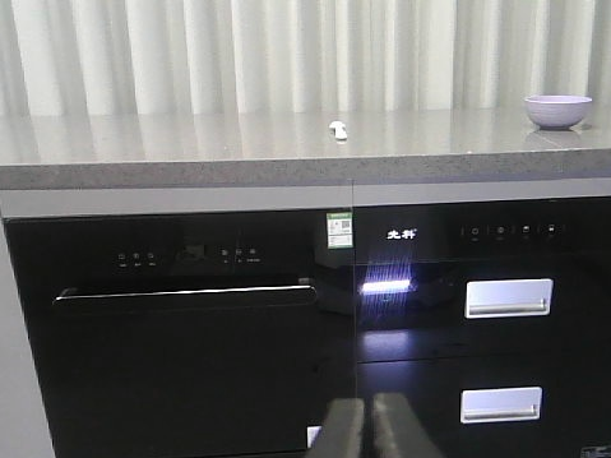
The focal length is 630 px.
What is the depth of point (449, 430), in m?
1.31
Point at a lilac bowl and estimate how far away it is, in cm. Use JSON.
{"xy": [558, 110], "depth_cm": 125.3}
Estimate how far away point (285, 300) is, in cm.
115.1
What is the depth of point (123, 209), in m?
1.04
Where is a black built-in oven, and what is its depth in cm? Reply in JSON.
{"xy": [186, 345], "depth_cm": 116.2}
